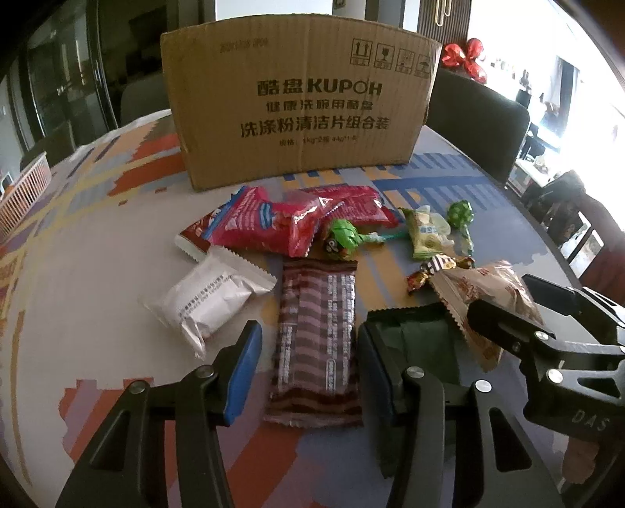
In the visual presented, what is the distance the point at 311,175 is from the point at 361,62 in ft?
0.38

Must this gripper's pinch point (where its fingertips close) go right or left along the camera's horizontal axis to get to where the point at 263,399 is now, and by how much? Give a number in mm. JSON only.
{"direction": "left", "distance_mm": 22}

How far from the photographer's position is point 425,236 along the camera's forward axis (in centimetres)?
15.3

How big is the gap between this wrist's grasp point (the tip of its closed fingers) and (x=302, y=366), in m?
0.03

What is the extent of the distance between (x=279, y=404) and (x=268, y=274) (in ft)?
0.23

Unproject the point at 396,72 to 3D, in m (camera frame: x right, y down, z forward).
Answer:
(0.072, -0.162, 0.142)

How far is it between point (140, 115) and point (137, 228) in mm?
612

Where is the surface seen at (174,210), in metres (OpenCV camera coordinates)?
(-0.119, -0.049, 0.184)

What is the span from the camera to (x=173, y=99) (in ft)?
0.40

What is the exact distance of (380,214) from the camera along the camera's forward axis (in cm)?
16.5

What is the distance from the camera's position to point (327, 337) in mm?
117

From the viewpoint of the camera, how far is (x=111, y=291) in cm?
13.4

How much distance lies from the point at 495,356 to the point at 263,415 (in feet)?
0.41

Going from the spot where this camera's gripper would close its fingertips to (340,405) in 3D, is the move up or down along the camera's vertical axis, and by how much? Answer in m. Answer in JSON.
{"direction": "down", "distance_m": 0.031}

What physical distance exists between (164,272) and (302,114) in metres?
0.16

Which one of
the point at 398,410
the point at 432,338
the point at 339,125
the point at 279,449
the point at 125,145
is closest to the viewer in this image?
the point at 398,410

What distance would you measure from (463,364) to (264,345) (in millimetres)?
116

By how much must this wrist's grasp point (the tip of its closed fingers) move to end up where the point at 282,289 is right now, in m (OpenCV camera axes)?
(-0.015, -0.021, 0.005)

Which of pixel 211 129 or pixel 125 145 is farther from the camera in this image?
pixel 125 145

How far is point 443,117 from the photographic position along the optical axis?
542 mm

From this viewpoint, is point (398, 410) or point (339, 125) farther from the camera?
point (339, 125)

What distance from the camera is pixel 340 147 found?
0.20 metres

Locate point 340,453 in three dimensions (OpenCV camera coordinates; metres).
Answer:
(0.015, 0.089, 0.088)

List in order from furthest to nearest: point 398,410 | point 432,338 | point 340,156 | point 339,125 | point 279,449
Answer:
1. point 340,156
2. point 339,125
3. point 432,338
4. point 279,449
5. point 398,410

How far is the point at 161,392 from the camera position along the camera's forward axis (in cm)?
6.4

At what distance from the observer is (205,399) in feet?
0.20

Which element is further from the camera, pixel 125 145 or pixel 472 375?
pixel 125 145
